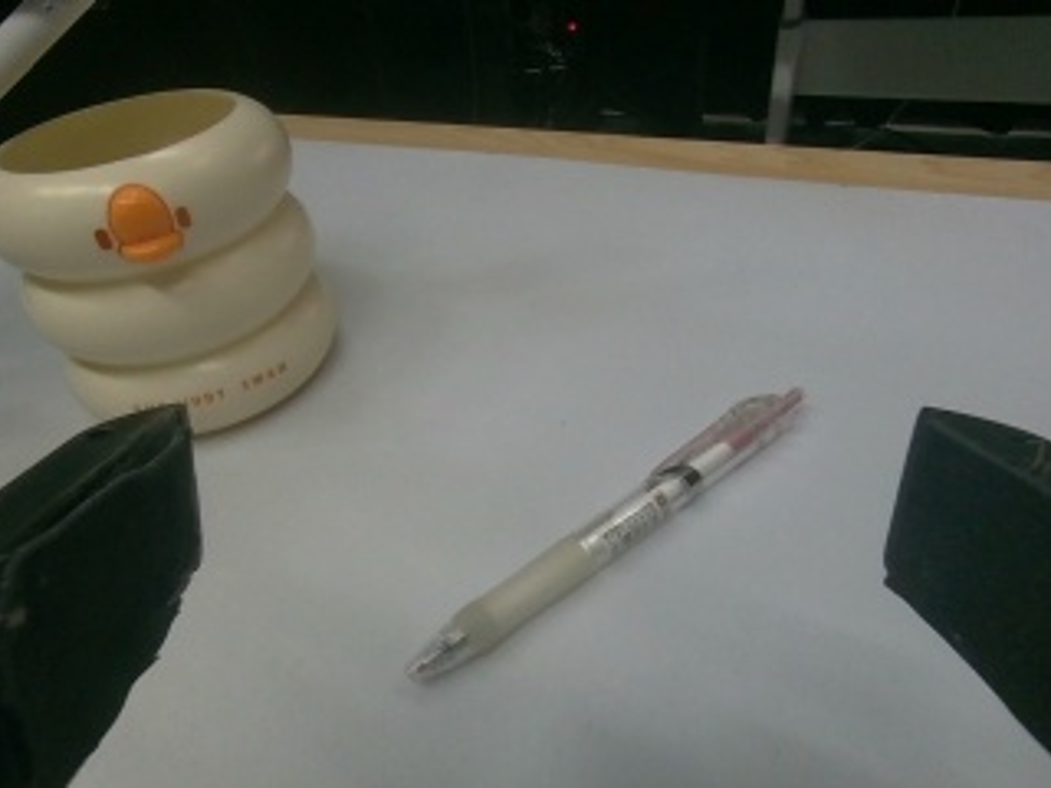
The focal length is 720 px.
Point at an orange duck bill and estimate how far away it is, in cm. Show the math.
Position in the image: (139, 218)
Edges: (144, 185), (144, 261)
Apparent size = 261 − 185 = 76 px
True size ≈ 2.1 cm
Depth = focal length × true size / apparent size = 720 × 2.1 / 76 = 19.9 cm
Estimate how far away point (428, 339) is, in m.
0.292
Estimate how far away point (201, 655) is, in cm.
18.9
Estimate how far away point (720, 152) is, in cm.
45.2
